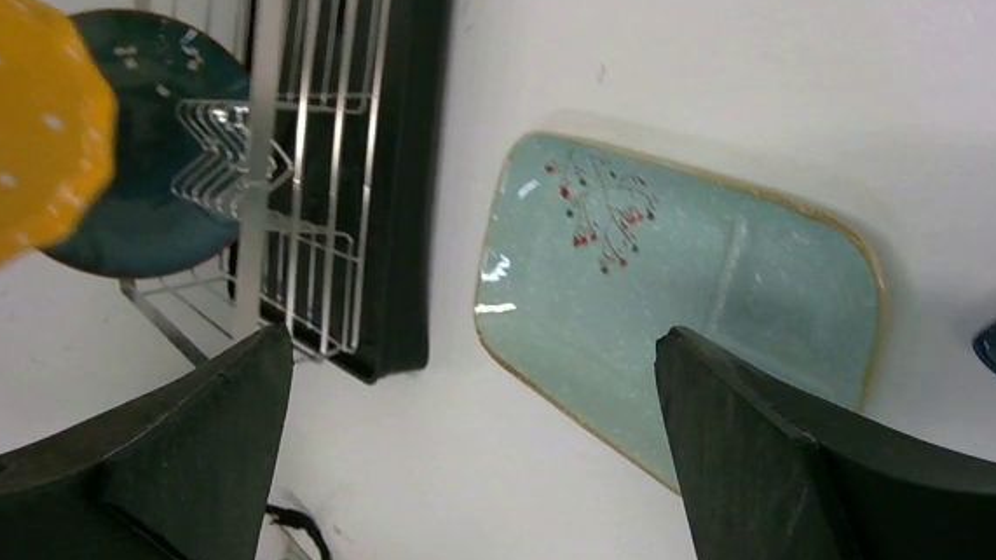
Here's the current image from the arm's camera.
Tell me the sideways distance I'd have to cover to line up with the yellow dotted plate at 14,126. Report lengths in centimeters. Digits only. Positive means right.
-28.7
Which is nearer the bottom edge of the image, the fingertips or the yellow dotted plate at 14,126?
the fingertips
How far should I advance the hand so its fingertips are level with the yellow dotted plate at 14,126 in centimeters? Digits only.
25.0
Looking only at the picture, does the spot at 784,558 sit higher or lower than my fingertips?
lower
